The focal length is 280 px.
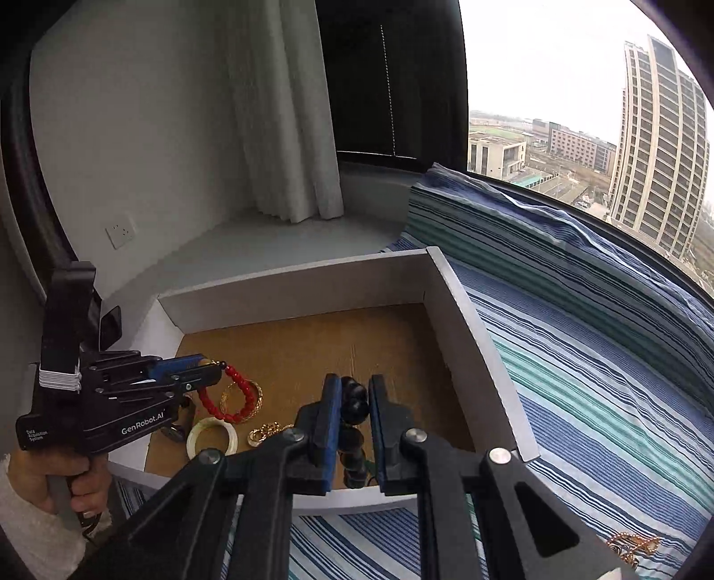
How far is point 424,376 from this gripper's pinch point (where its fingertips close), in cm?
22.7

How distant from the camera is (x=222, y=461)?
0.07 meters

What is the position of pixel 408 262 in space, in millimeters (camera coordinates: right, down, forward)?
(77, -64, 375)

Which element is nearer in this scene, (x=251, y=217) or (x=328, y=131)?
(x=328, y=131)

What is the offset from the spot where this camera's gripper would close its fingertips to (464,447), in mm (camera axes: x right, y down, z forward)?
(121, 116, 126)

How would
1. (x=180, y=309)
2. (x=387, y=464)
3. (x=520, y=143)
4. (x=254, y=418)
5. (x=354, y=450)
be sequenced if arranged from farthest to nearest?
(x=520, y=143) → (x=180, y=309) → (x=254, y=418) → (x=354, y=450) → (x=387, y=464)

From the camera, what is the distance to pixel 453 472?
6.1cm

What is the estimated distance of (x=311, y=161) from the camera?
0.61m

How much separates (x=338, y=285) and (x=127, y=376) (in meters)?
0.30

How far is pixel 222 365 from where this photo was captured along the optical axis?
21.4 cm

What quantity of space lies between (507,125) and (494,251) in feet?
1.00

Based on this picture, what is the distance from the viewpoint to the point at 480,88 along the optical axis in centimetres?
40.8

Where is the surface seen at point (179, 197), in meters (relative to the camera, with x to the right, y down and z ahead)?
(-0.540, -0.344, 0.677)

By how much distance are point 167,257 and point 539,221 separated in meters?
0.97

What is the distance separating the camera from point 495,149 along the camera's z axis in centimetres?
48.1

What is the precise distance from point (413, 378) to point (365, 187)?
19.28 inches

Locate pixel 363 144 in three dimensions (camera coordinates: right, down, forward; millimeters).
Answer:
(31, -483, 706)

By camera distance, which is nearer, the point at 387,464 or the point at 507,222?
the point at 387,464

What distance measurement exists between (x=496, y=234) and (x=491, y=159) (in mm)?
227

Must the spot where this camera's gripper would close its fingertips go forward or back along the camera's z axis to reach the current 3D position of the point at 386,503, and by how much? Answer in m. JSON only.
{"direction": "forward", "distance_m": 0.027}

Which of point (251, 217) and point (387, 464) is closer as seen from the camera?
point (387, 464)

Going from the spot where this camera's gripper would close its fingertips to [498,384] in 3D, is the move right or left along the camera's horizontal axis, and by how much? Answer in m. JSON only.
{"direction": "right", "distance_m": 0.126}

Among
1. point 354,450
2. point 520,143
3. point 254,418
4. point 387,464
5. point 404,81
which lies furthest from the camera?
point 404,81

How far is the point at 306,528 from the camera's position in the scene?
0.688 feet

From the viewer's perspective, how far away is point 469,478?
0.208ft

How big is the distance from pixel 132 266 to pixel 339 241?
66.8cm

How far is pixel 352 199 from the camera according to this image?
68.1cm
